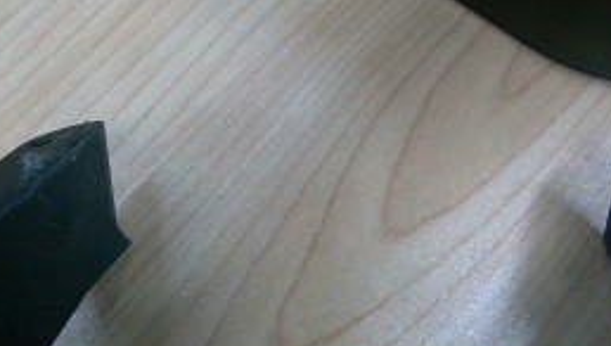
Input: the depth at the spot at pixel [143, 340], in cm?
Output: 9.1
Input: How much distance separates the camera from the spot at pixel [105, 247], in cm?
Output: 8.6
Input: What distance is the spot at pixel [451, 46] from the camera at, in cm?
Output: 11.1
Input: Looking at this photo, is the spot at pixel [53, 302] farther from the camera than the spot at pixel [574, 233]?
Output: No
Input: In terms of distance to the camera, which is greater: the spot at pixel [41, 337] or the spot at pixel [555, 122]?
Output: spot at pixel [555, 122]
